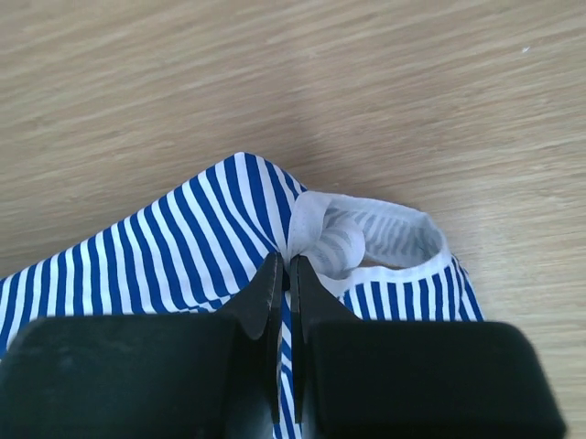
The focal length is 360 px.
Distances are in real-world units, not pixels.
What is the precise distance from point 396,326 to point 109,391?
2.6 cm

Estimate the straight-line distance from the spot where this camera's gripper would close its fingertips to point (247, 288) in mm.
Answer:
48

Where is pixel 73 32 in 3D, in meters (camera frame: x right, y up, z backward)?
(-0.207, 0.175, -0.332)

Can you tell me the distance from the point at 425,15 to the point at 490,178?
0.423 feet

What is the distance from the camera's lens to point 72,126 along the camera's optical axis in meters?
0.341

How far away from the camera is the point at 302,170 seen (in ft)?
0.955

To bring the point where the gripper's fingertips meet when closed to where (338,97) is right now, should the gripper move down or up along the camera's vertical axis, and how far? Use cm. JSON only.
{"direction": "up", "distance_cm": 11.3}

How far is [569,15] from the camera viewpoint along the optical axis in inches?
9.40

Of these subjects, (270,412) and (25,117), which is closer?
(270,412)

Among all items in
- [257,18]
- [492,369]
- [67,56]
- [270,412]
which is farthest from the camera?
[67,56]

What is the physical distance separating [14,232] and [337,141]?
34.5cm

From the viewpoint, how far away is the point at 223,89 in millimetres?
301

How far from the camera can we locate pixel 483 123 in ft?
0.842

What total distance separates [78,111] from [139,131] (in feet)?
0.231

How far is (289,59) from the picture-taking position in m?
0.286

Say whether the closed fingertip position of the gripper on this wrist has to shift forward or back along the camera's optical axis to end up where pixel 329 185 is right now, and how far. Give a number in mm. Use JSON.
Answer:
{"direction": "forward", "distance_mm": 138}

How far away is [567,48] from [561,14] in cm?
2.3

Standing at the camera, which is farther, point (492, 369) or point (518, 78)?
point (518, 78)

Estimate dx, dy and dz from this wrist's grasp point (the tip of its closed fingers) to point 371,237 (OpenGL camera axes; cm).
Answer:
(5.5, 0.6, -9.5)

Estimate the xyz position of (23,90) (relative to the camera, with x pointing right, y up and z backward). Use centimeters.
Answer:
(-26.9, 12.8, -35.1)

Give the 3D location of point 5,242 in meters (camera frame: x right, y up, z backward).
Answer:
(-0.304, -0.025, -0.373)

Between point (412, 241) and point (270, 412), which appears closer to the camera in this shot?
point (270, 412)

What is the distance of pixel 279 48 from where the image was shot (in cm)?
28.7

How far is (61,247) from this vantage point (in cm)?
35.6

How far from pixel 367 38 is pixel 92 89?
0.831 feet

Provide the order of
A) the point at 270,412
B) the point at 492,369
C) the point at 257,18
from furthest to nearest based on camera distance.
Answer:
the point at 257,18, the point at 270,412, the point at 492,369

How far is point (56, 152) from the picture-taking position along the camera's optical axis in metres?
0.348
